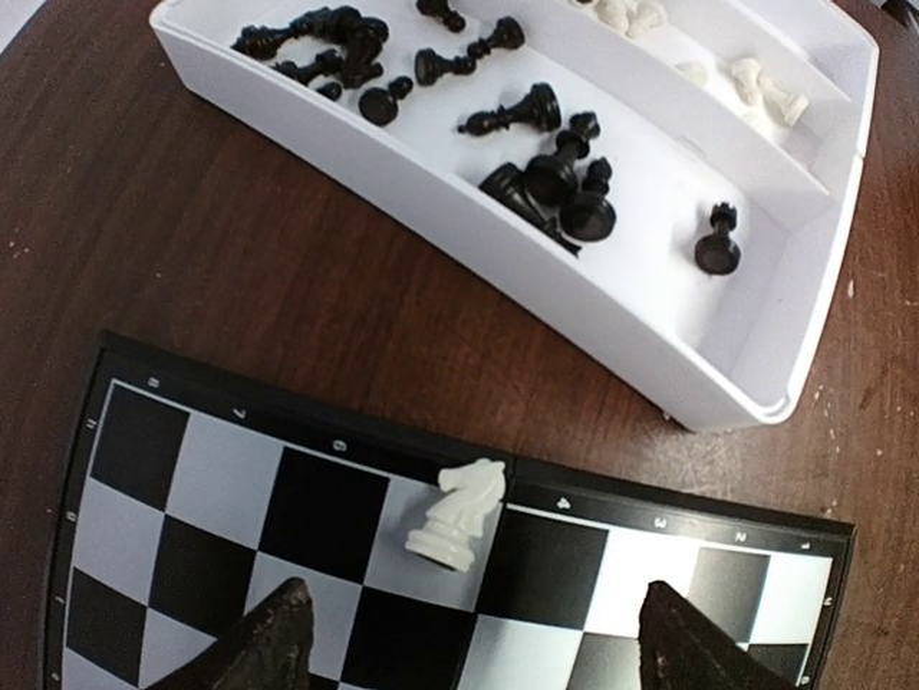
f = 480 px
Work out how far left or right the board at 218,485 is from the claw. left 0.074 metres
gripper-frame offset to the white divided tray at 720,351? right 0.088 metres, up 0.023 metres, forward 0.085 metres
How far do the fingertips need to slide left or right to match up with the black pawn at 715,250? right 0.084 metres
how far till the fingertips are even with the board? 0.033 metres
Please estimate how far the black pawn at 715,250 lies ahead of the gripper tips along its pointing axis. 0.094 metres
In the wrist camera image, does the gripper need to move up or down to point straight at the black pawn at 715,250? up
